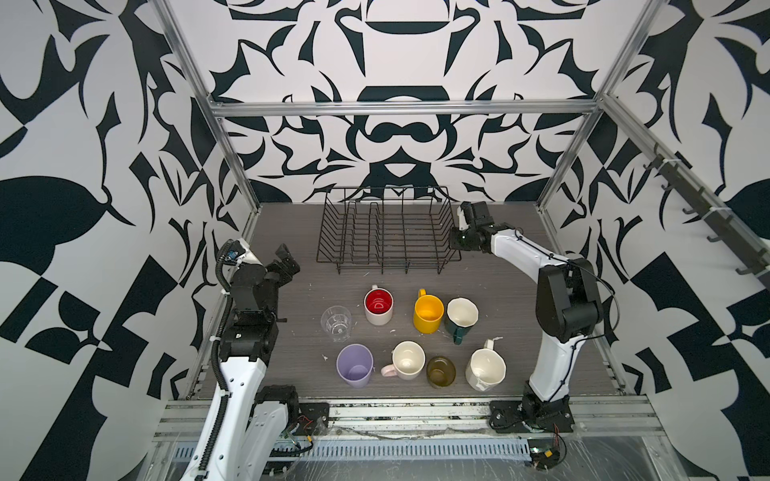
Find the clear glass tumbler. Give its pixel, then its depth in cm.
(336, 322), 91.0 cm
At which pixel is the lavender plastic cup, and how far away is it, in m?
(354, 364), 0.836 m
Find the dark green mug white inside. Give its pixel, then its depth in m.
(463, 312), 0.854 m
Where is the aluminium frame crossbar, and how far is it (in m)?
(215, 109), 0.948 m
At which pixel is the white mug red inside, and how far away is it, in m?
(378, 302), 0.937 m
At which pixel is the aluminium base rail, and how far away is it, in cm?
(346, 420), 76.4 cm
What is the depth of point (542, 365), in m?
0.623
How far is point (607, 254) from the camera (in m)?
0.919
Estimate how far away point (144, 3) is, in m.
0.727
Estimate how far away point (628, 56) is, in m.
0.826
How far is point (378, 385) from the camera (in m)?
0.807
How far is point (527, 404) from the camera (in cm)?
67.2
